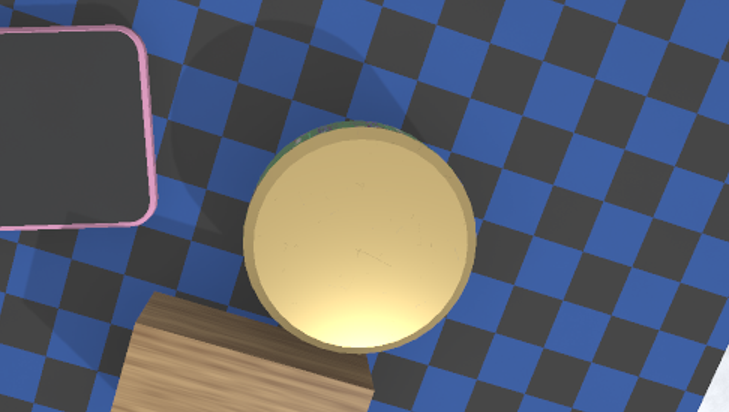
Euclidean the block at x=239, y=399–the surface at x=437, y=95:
13.8 centimetres
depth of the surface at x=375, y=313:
29.2 centimetres
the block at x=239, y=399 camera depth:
29.0 centimetres
